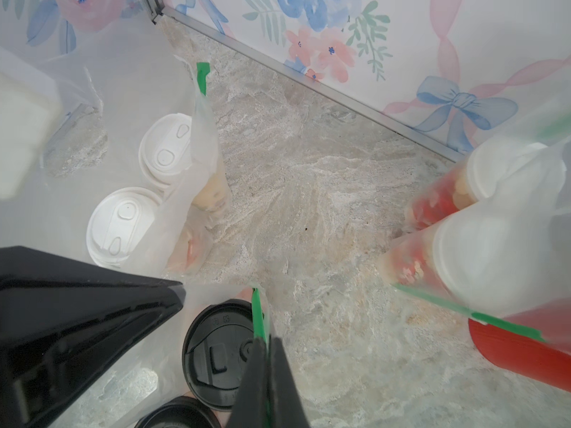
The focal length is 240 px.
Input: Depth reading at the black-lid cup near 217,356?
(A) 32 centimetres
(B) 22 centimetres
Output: B
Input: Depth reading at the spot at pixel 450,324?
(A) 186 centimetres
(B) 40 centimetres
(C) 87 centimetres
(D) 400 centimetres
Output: B
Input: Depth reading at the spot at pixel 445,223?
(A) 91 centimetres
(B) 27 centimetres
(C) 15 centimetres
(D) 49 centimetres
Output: B
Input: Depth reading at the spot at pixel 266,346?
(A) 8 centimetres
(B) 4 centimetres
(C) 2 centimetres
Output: A
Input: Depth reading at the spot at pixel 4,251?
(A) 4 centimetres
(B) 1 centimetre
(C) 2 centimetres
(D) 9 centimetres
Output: D
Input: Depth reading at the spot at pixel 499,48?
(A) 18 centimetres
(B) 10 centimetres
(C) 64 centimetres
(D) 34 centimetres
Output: D
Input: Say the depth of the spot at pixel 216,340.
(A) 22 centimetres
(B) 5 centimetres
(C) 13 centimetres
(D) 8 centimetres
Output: A
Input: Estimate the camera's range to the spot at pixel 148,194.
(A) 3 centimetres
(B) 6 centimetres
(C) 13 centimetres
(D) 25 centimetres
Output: D
